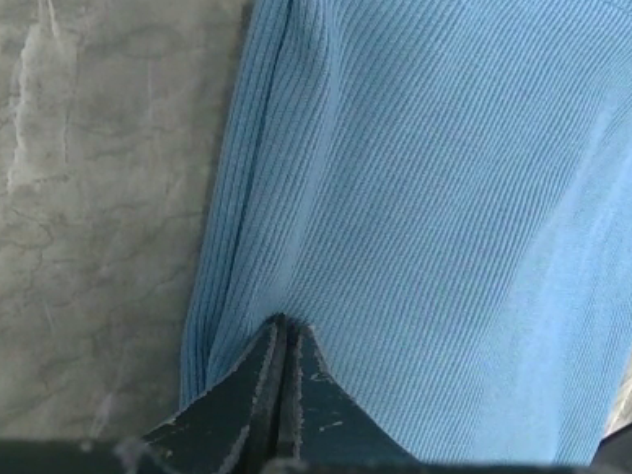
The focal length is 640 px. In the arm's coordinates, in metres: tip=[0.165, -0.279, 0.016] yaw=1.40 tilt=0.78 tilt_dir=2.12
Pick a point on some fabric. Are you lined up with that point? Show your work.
Fabric: at (489, 79)
Where the gripper would land, going straight down: (273, 325)
Error right in the picture ≈ 0.046 m
Error up in the picture ≈ 0.057 m
Picture right, in the arm's axes = (cos(yaw), sin(yaw)) = (cos(1.40), sin(1.40)) = (0.170, 0.985)
Picture up, in the arm's axes = (-sin(yaw), cos(yaw)) = (-0.985, 0.170)
Move = error right × picture right + error up × picture up = 0.046 × (0.170, 0.985) + 0.057 × (-0.985, 0.170) = (-0.048, 0.055) m
Target = tip + move = (0.165, -0.279) + (-0.048, 0.055) = (0.117, -0.224) m
Length of the move = √((-0.048)² + 0.055²) = 0.073 m
Lined up (within 0.02 m)? 0.073 ≥ 0.02, so no
